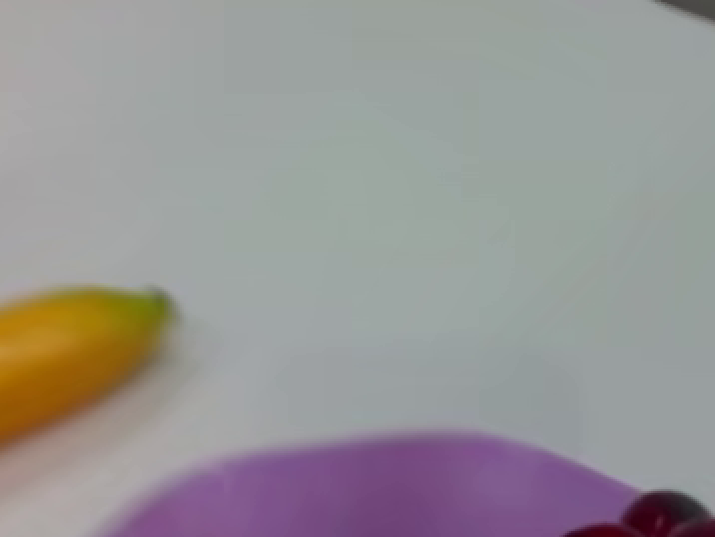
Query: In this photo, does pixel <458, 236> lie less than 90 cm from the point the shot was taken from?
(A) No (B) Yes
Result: B
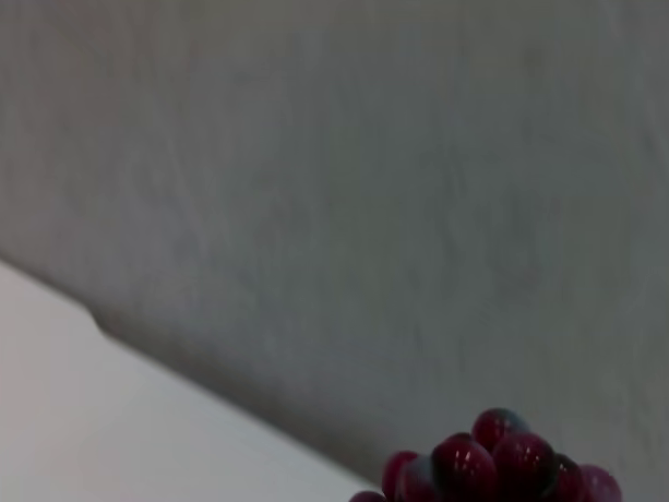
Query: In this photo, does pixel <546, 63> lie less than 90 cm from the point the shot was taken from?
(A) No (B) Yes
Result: B
